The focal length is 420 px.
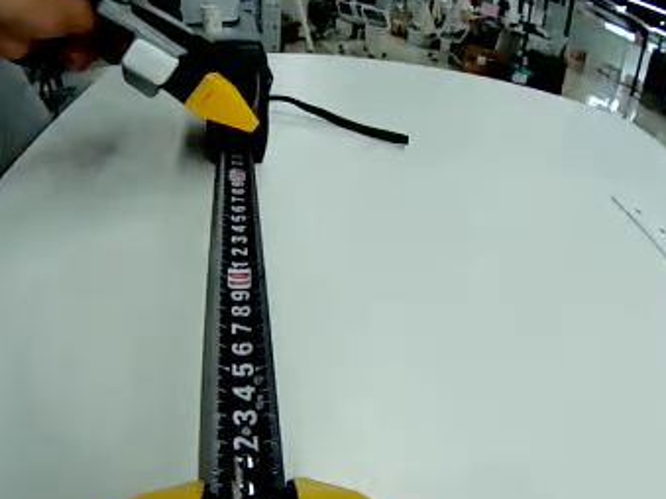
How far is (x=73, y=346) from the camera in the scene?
15.2cm

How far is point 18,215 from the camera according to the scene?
8.73 inches

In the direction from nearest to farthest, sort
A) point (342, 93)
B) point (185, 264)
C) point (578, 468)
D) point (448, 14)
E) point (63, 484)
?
1. point (63, 484)
2. point (578, 468)
3. point (185, 264)
4. point (342, 93)
5. point (448, 14)

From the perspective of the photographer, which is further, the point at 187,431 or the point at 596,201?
the point at 596,201

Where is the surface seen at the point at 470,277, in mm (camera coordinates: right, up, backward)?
(79, -15, -227)

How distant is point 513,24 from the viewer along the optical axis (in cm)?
454.3

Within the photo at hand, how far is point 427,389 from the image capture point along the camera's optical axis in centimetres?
16.4

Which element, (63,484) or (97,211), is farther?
(97,211)

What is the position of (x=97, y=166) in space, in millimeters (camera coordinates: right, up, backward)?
(-179, 69, -281)

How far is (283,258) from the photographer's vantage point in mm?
218

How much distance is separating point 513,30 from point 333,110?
206.60 inches

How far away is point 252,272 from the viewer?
0.190 m

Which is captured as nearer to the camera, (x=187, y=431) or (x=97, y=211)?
(x=187, y=431)

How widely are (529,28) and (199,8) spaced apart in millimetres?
5158

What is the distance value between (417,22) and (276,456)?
18.579 feet

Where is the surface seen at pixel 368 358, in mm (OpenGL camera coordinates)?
(16, -46, -174)

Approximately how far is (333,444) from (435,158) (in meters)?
0.274

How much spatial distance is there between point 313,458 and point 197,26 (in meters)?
1.323

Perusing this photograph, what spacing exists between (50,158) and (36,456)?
27.3 cm

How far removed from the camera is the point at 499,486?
13.2 cm

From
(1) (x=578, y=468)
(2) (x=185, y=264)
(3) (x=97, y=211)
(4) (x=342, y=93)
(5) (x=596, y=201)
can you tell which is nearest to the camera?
(1) (x=578, y=468)

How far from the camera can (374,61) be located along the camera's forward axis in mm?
653

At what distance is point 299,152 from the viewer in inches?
12.77
